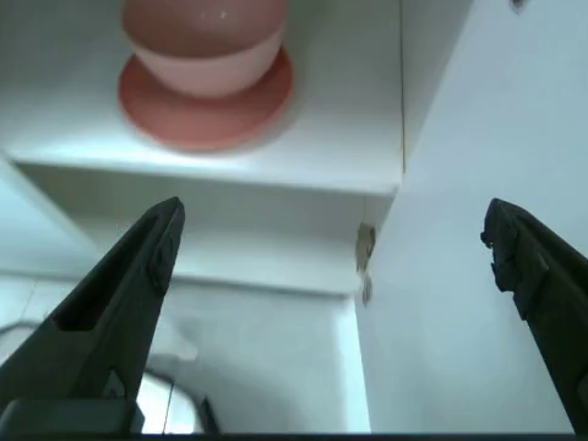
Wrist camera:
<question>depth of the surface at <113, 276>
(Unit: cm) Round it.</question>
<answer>9 cm.</answer>
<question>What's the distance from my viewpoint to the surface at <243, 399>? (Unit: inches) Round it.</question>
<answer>25 in.</answer>
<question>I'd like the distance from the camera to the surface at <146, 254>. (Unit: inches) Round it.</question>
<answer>4 in.</answer>
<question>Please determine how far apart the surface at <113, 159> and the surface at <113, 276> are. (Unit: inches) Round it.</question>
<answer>12 in.</answer>
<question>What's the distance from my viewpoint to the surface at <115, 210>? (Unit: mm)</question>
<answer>633 mm.</answer>
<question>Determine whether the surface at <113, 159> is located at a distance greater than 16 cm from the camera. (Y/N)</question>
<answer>Y.</answer>
